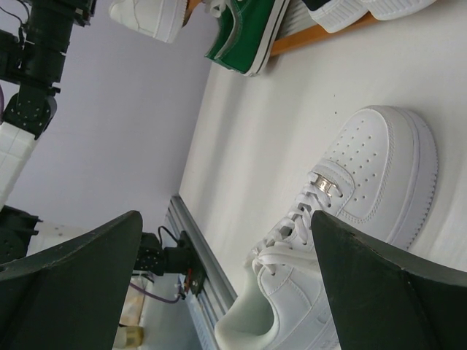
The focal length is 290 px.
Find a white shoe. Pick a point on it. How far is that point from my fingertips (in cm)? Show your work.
Where the fingertips would meet: at (226, 216), depth ~ 14.9 cm
White shoe: at (157, 18), depth ~ 45.1 cm
Forward = object depth - fingertip depth = 45.1 - 14.9 = 30.2 cm
Right of the fingertips ~ -11.6 cm
Down from the fingertips ~ -27.3 cm
Distance = sqrt(forward**2 + right**2 + down**2) = sqrt(30.2**2 + (-11.6)**2 + (-27.3)**2) = 42.3 cm
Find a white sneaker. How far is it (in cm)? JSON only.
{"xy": [373, 180], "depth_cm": 23.5}
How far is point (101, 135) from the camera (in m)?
0.826
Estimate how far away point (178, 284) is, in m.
0.756
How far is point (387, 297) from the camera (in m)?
0.079
